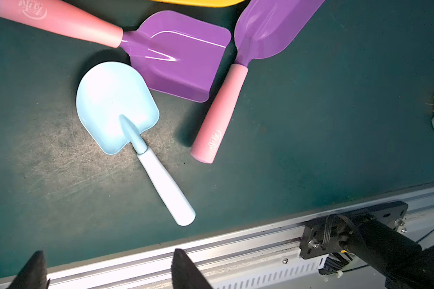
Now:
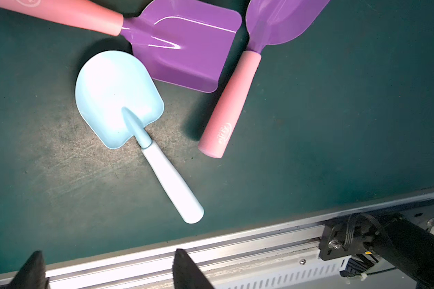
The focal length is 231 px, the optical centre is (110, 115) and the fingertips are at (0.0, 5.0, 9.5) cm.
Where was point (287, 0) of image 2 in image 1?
[271, 19]
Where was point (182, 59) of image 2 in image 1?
[177, 70]
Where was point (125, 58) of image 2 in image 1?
[124, 69]
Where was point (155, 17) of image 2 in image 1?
[152, 31]
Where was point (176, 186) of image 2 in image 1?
[170, 190]
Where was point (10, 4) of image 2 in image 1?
[17, 16]
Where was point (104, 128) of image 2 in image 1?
[103, 135]
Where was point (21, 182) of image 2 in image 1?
[20, 187]
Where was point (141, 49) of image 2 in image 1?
[138, 60]
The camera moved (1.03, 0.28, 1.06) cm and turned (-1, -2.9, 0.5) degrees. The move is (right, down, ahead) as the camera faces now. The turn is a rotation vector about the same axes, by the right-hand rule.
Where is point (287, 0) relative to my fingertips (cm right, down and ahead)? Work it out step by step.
Same point in image 1: (271, 19)
Lens distortion: small
Corrected for the turn = (271, 19) rotated by (1, 2.9, -0.5) degrees = (289, 9)
Parallax in y = 9 - 0 = 9 px, too small to triangulate
Depth by eye ≈ 21.8 cm
Right of the camera ≈ 16.8 cm
Down from the camera ≈ -10.3 cm
Offset = (right, down, depth) - fingertips = (16.8, -10.3, 21.8) - (0.0, 5.0, 9.5) = (16.8, -15.3, 12.3) cm
If I closed now, would that point be between the fingertips? no
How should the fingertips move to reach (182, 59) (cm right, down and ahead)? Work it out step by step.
Same point in image 1: (177, 70)
Lens distortion: small
Corrected for the turn = (177, 70) rotated by (1, 2.9, -0.5) degrees = (190, 64)
Parallax in x = 190 - 182 = 8 px, too small to triangulate
Depth by eye ≈ 21.7 cm
Right of the camera ≈ 6.8 cm
Down from the camera ≈ -5.0 cm
Offset = (right, down, depth) - fingertips = (6.8, -5.0, 21.7) - (0.0, 5.0, 9.5) = (6.8, -10.0, 12.2) cm
If I closed now, would that point be between the fingertips? no
